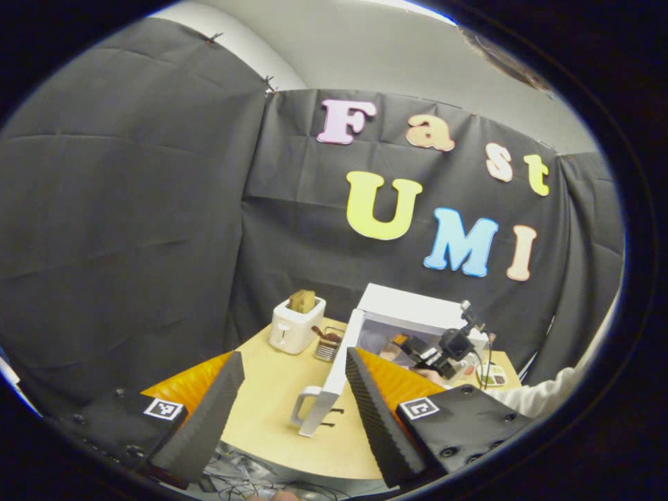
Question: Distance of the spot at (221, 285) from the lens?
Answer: roughly 96.4 cm

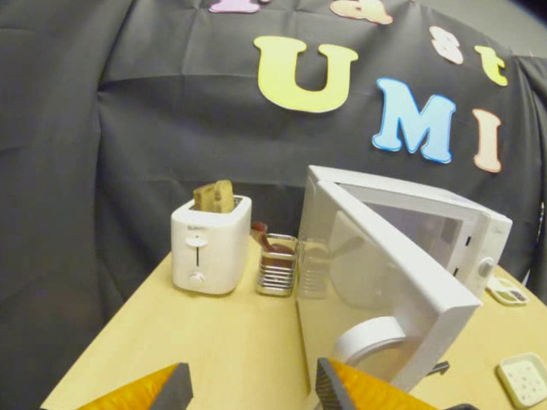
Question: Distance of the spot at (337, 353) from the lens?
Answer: roughly 14.4 cm

